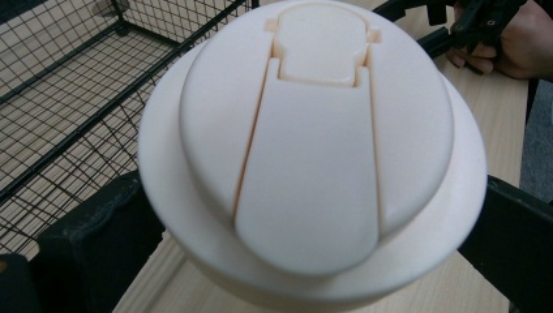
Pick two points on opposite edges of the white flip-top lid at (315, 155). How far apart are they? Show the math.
Physical span ≈ 6.7 cm
Opposite edges: (185, 247), (436, 72)
Span in pixels = √((436 - 185)² + (247 - 72)²) = 306 px
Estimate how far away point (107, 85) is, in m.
0.30
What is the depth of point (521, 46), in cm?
27.9
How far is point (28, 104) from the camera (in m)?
0.29
